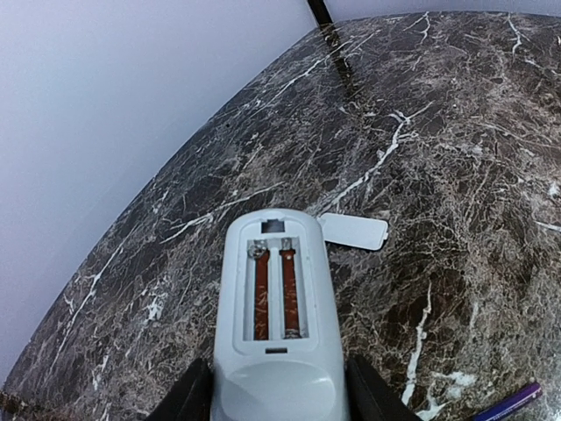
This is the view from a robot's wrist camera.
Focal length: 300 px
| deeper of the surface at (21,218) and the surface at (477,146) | The surface at (21,218) |
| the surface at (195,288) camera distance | 10.9 inches |
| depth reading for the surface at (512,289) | 5.8 inches |
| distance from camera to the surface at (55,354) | 12.4 inches |
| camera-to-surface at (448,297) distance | 6.6 inches |
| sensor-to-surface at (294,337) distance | 3.7 inches |
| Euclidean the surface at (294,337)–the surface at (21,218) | 19.9 inches |
